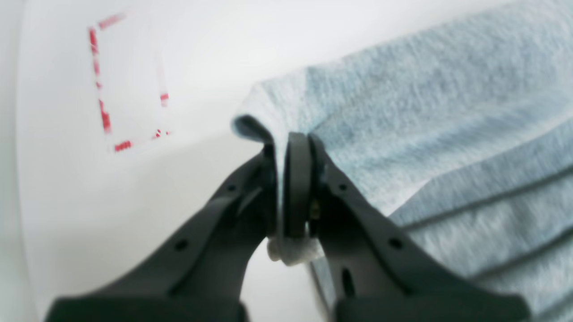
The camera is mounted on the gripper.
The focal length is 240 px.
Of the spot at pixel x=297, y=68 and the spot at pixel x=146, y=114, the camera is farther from the spot at pixel x=146, y=114.
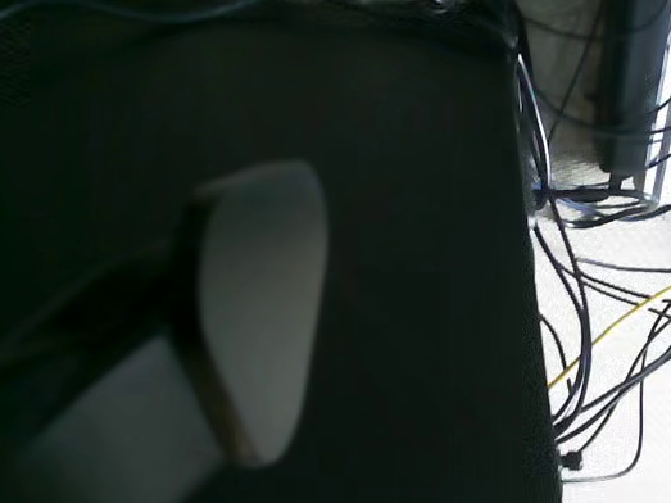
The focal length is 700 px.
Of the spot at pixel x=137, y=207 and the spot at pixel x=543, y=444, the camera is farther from the spot at pixel x=137, y=207.
